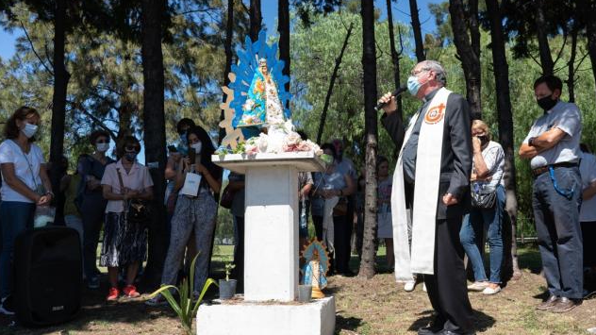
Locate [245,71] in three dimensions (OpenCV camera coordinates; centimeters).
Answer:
(-44, -81, 488)

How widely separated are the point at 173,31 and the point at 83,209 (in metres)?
13.4

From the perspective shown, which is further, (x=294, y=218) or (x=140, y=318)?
(x=140, y=318)

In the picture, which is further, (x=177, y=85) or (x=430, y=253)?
(x=177, y=85)

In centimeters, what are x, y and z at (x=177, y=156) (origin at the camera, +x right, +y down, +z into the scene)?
(-130, -12, 627)

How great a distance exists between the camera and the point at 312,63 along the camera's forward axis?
73.7 ft

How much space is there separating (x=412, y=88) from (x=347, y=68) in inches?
706

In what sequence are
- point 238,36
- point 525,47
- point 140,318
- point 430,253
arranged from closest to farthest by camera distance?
point 430,253
point 140,318
point 525,47
point 238,36

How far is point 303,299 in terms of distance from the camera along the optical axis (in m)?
4.33

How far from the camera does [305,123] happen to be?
71.9 ft

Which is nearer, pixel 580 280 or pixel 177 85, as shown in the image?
pixel 580 280

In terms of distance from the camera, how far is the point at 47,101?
22241 millimetres

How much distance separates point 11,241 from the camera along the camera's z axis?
554 cm

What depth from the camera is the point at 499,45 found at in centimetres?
861

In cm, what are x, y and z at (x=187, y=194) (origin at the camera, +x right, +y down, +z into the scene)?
(-111, 28, 582)

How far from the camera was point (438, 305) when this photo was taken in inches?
172

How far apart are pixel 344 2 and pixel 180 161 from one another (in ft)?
28.2

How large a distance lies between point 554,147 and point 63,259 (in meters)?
4.53

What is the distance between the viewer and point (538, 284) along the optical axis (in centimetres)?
624

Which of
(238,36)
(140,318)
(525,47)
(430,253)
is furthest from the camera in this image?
(238,36)

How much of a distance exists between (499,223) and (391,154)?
15.6m

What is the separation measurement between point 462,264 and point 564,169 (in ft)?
4.61

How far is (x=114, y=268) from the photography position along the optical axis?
643 cm
